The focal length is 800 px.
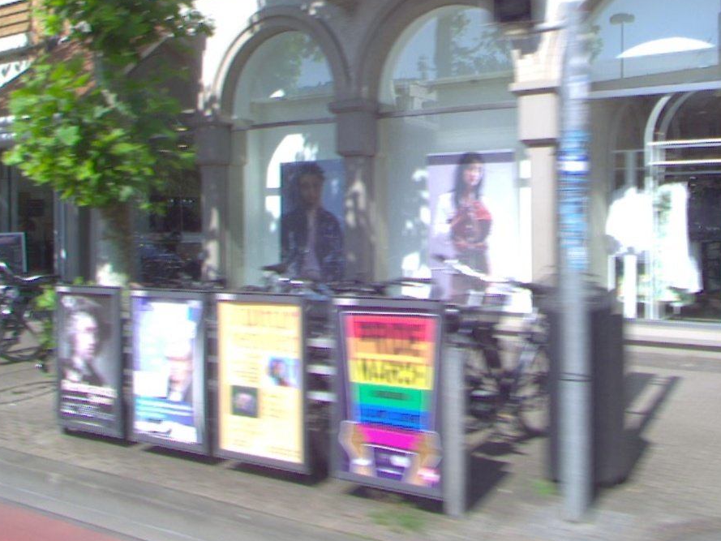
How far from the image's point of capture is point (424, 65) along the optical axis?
974 cm

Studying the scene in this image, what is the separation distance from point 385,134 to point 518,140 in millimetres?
1681

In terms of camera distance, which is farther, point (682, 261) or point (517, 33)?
point (682, 261)

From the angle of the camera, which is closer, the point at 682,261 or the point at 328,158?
the point at 682,261

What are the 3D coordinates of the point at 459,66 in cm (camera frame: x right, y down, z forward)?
(120, -237, 943)

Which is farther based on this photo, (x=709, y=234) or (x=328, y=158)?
(x=328, y=158)

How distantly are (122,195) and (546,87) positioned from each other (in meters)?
4.25

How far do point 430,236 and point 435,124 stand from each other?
141 cm

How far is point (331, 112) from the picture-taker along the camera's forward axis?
9.76m

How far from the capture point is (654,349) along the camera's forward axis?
787 centimetres

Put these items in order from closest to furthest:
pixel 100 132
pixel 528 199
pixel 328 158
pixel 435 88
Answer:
pixel 100 132 < pixel 528 199 < pixel 435 88 < pixel 328 158

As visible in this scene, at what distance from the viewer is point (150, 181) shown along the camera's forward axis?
710 cm

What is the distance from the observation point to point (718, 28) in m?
7.62

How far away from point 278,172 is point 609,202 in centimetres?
489

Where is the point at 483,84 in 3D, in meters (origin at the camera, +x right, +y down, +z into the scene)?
(1.54, -2.22, 9.69)

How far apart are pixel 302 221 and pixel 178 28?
4.06m

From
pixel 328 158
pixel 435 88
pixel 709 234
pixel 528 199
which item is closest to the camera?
pixel 709 234

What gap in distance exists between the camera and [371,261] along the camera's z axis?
388 inches

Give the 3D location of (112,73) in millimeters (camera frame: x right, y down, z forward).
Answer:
(-2304, -1781, 7611)

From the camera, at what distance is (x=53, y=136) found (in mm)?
7181

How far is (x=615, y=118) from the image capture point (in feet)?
31.8

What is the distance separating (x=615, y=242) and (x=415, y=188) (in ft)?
8.65

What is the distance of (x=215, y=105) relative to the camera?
11085 millimetres
